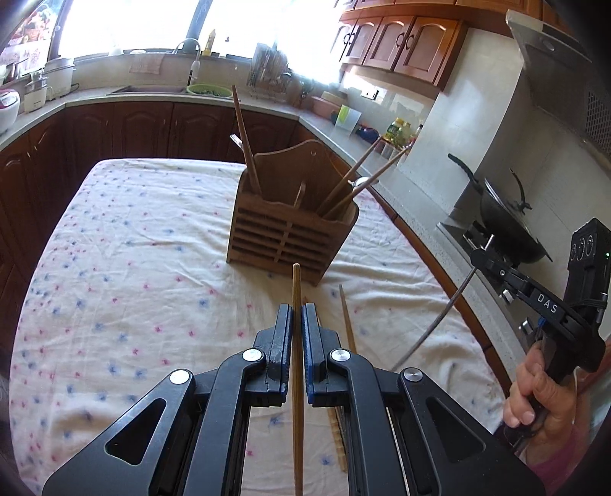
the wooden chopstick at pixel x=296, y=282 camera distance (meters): 0.138
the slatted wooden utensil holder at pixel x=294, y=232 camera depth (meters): 0.290
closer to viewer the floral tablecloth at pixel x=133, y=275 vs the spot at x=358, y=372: spot at x=358, y=372
